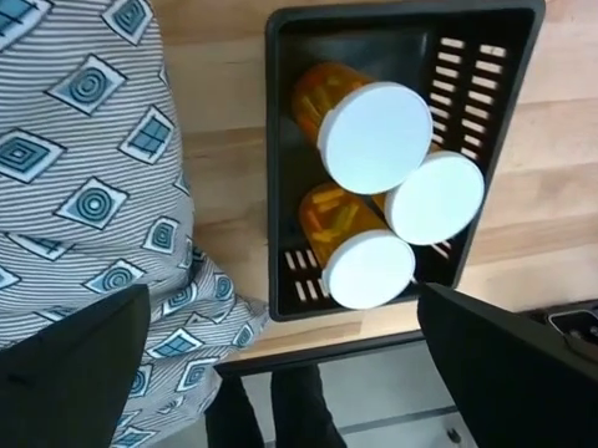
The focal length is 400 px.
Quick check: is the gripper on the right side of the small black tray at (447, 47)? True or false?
False

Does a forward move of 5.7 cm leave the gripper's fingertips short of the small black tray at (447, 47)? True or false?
True

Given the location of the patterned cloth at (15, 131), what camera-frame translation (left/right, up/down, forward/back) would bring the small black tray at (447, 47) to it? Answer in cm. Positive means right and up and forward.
[-15.8, -6.1, -8.7]

